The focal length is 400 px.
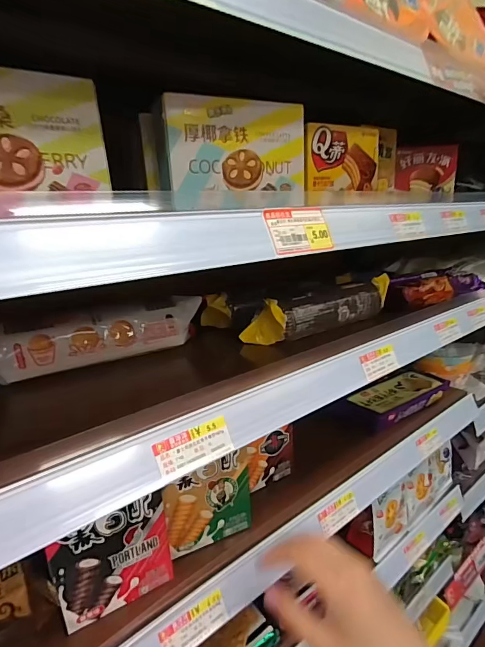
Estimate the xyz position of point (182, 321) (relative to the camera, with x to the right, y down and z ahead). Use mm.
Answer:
(-68, -1, 459)

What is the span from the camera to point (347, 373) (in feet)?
1.381

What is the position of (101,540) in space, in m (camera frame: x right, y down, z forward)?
(-0.115, 0.177, 0.320)

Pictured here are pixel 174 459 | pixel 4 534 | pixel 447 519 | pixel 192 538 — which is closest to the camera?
pixel 4 534

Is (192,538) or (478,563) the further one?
(478,563)

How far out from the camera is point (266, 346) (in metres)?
0.480

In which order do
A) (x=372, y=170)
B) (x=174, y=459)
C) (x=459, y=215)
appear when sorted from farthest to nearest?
1. (x=459, y=215)
2. (x=372, y=170)
3. (x=174, y=459)

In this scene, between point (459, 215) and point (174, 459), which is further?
point (459, 215)

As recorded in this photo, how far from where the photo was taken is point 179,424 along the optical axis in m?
0.306

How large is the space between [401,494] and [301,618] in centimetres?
39.4

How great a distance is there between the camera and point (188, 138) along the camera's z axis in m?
0.353

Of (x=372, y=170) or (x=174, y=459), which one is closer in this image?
(x=174, y=459)

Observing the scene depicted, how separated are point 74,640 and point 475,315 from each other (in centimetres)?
64.4

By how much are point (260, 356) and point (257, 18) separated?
0.350 metres

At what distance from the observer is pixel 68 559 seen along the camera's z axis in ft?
1.014

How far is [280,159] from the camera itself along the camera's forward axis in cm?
39.0

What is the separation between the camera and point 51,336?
15.72 inches

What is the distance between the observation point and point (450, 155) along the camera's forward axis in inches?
23.98

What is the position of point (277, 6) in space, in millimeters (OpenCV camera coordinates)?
(35, -309, 411)

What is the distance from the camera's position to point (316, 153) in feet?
1.390

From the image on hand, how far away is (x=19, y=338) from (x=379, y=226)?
1.223 feet

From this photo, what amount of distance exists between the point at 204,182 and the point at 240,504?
1.047ft

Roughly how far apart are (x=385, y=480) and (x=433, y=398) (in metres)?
0.188
